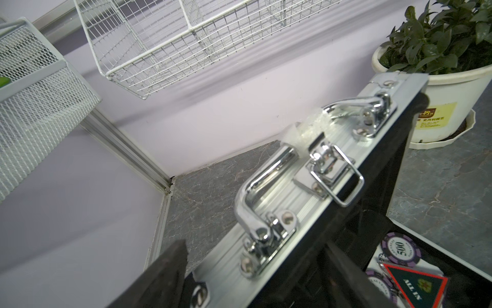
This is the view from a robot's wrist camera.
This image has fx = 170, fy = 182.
alignment move for the glossy chrome handle at column 265, row 176? (Unit: cm) Tell me briefly.
About 0.8cm right and 3.9cm up.

Relative to the gripper's current aim, how far over and up or down is the potted plant? (Unit: cm) Tell me briefly.
25.2cm right and 10.1cm up in the end effector's frame.

how far do I still have to push forward to be even with the glossy chrome handle at column 265, row 176
(Unit: cm) Tell me briefly.
Estimated 0.9cm.

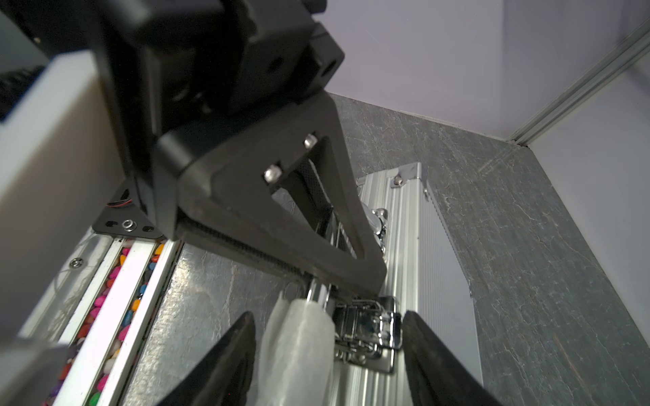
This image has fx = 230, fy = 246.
how far do I still have to push forward to be even with the chrome latch at column 366, row 320
(Unit: cm) Tell me briefly.
Estimated 0.5cm.

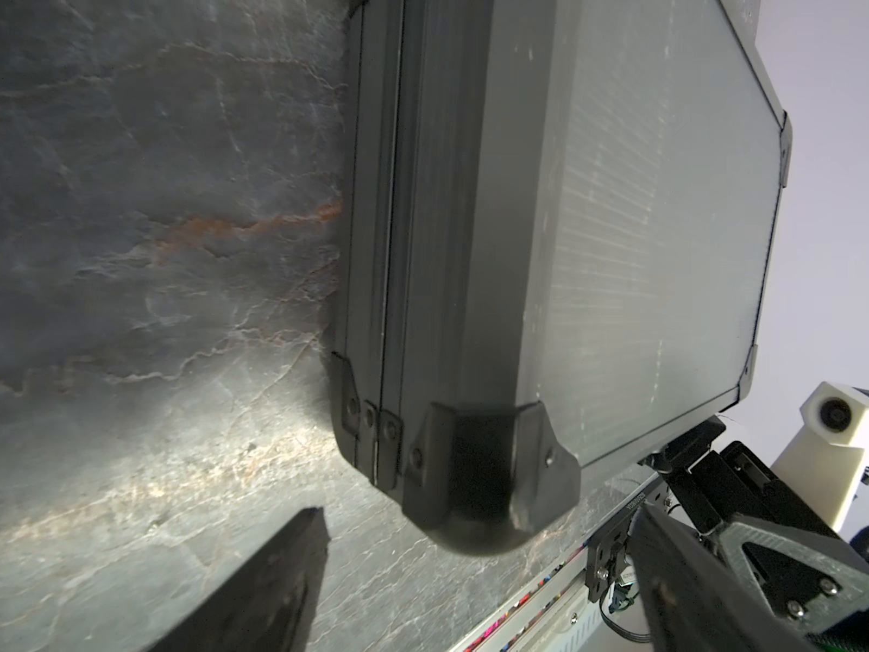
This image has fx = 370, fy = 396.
how far do I still have to push forward to be even with the case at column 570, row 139
(Unit: cm) Tell me briefly.
Estimated 4.9cm.

